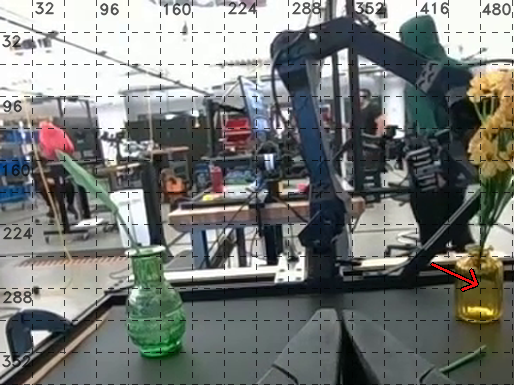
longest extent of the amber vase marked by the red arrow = 0.101 m
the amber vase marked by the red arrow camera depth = 0.590 m
